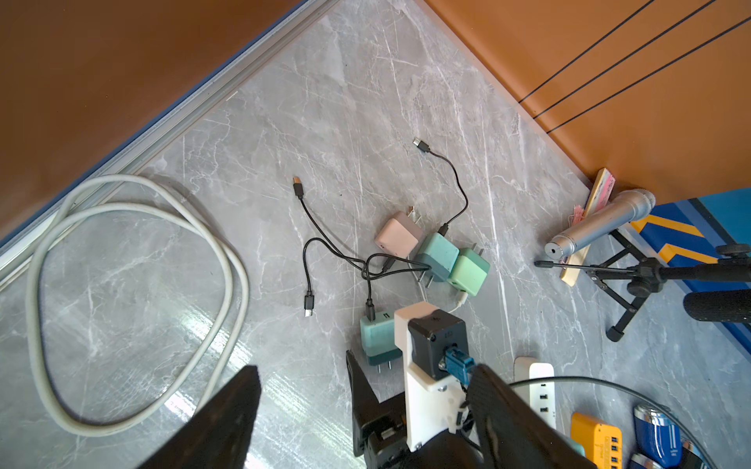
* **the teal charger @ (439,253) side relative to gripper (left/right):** right
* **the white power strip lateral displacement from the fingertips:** 21.6 centimeters right
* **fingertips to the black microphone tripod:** 42.6 centimeters
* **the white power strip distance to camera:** 33.1 centimeters
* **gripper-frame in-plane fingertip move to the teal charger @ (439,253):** 8.9 centimeters right / 8.1 centimeters down
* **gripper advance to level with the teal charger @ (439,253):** 21.5 centimeters
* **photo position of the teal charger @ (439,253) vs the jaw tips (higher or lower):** higher
